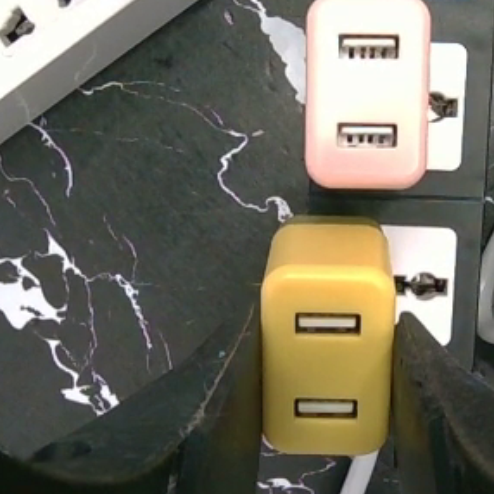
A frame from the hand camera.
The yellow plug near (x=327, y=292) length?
About 1.9 in.
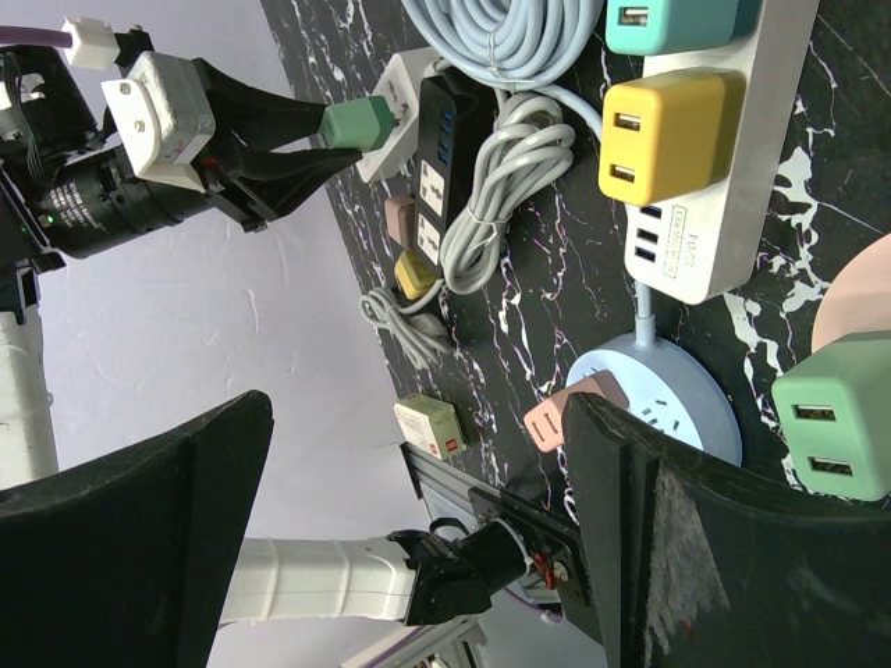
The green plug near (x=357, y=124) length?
About 2.1 in.
